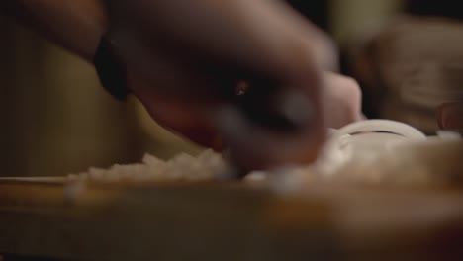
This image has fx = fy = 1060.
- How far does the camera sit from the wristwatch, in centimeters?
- 66.5 cm
